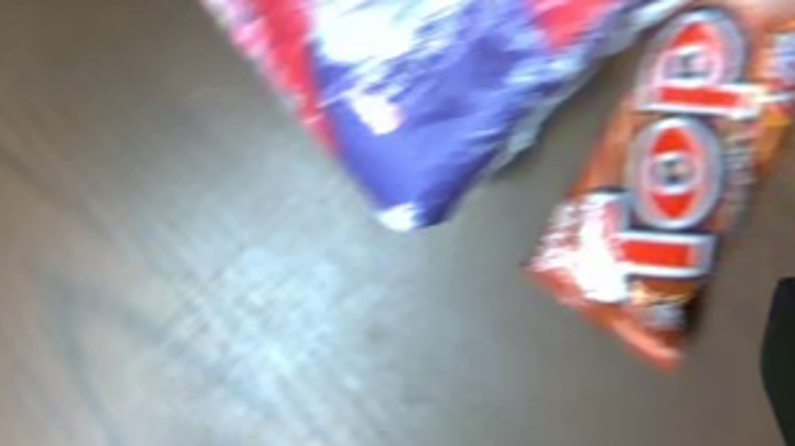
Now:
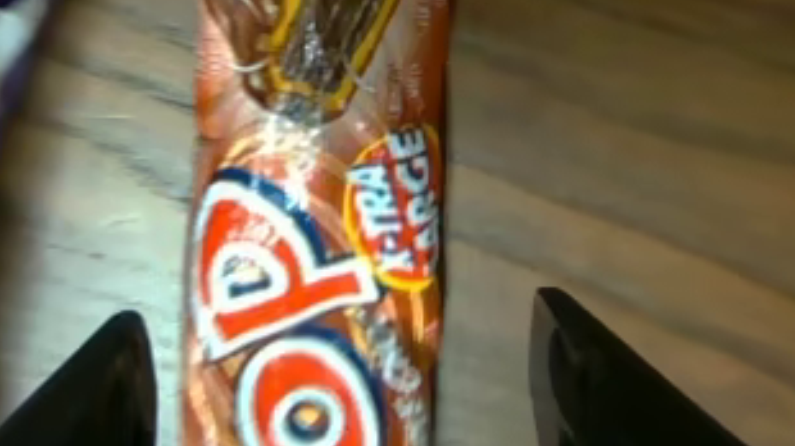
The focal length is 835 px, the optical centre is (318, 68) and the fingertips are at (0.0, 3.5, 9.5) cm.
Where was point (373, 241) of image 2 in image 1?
[769, 80]
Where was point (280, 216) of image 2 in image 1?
[729, 42]
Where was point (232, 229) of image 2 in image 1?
[700, 38]
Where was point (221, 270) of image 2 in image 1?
[682, 57]
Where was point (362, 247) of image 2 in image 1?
[763, 80]
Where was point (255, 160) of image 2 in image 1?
[735, 4]
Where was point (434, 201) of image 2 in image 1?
out of view
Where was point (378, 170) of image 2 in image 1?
[794, 38]
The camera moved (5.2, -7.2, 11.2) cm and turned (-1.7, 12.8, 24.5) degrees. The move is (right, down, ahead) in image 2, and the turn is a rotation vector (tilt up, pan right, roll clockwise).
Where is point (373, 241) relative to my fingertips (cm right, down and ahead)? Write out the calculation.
Match in image 1: (769, 80)
Lens distortion: small
With the camera's turn undone = (769, 80) rotated by (1.7, -12.8, -24.5) degrees = (520, -80)
Disparity in y = -80 - 241 = -321 px
Pixels from centre = -80 - 68 = -148 px
Depth = (focal length * move down - pixels from centre * move ahead) / disparity = (835 * (-7.2) - (-148) * 11.2) / (-321) = (-6012 - (-1657.6)) / (-321) = -4354.4 / (-321) = 13.6 cm
Right of the camera = (x - centre x) * depth / focal length = (373 - 318) * 13.6 / 835 = 0.9 cm
Down from the camera = (y - centre y) * depth / focal length = (241 - 68) * 13.6 / 835 = 2.8 cm
From the fingertips = (right, down, depth) - fingertips = (0.9, 2.8, 13.6) - (0.0, 3.5, 9.5) = (0.9, -0.7, 4.1) cm
Would the fingertips close on that exact spot? no
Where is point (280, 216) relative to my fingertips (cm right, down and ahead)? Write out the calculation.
Match in image 1: (729, 42)
Lens distortion: small
With the camera's turn undone = (729, 42) rotated by (1.7, -12.8, -24.5) degrees = (475, -98)
Disparity in y = -98 - 216 = -314 px
Pixels from centre = -98 - 68 = -166 px
Depth = (focal length * move down - pixels from centre * move ahead) / disparity = (835 * (-7.2) - (-166) * 11.2) / (-314) = (-6012 - (-1859.2)) / (-314) = -4152.8 / (-314) = 13.2 cm
Right of the camera = (x - centre x) * depth / focal length = (280 - 318) * 13.2 / 835 = -0.6 cm
Down from the camera = (y - centre y) * depth / focal length = (216 - 68) * 13.2 / 835 = 2.3 cm
From the fingertips = (right, down, depth) - fingertips = (-0.6, 2.3, 13.2) - (0.0, 3.5, 9.5) = (-0.6, -1.2, 3.7) cm
Would the fingertips close on that exact spot? no
